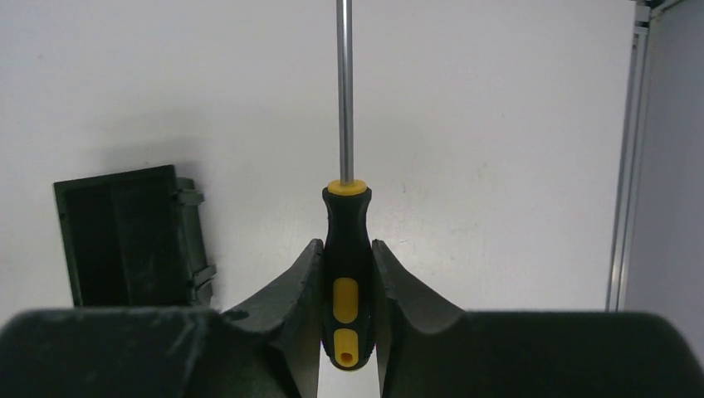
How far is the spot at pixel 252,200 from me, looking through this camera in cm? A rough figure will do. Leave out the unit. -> 44
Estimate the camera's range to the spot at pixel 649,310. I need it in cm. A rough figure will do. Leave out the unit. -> 49
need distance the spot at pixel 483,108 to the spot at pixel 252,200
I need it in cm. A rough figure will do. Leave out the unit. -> 32
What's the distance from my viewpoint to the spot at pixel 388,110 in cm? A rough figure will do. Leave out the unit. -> 45
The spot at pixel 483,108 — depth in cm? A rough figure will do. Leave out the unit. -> 46
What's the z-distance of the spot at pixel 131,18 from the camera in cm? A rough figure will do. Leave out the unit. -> 43
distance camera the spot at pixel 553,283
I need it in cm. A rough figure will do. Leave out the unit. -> 47
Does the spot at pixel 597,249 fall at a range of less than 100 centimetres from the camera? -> Yes
